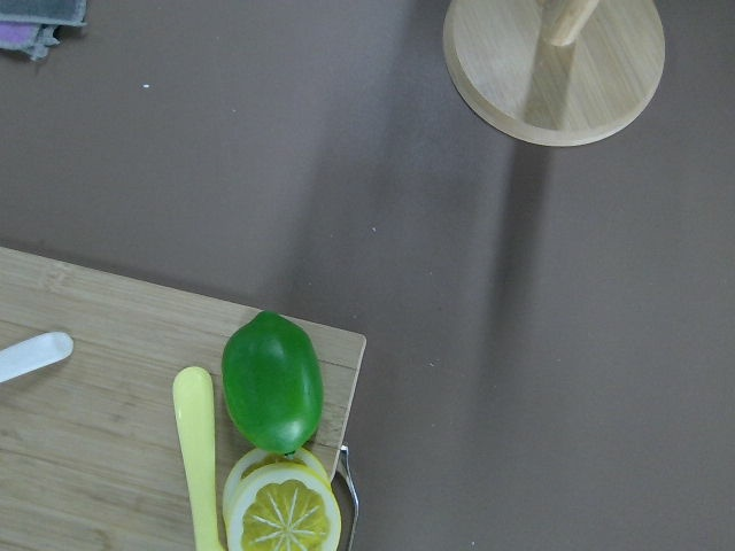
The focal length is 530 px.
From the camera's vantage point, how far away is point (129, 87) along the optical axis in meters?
0.357

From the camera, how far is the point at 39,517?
0.938 feet

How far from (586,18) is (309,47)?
0.590 ft

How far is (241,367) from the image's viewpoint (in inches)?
10.23

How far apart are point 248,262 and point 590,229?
0.219 meters

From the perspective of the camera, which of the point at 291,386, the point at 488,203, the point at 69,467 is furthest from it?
the point at 488,203

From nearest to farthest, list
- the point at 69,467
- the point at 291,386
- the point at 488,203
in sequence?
the point at 291,386, the point at 69,467, the point at 488,203

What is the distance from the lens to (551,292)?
332mm

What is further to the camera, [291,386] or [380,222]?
[380,222]

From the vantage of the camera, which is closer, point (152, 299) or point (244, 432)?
point (244, 432)

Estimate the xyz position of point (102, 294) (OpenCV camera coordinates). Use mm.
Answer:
(-156, 12, 312)

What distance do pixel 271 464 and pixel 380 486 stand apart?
2.64 inches

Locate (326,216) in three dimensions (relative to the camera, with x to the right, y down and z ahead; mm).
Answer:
(-27, -37, 340)

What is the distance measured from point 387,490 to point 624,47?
0.323m

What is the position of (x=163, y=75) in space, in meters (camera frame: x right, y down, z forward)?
(-0.139, -0.135, 0.359)

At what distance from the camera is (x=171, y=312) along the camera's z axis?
31.0cm

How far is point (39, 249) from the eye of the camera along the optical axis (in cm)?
33.3

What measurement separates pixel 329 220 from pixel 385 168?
5.1 centimetres

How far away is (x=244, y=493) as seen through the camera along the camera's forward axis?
275 mm

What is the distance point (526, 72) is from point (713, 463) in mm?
267

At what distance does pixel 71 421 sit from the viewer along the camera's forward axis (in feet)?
0.973

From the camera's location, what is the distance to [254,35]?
14.44 inches

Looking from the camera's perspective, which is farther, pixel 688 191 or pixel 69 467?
pixel 688 191
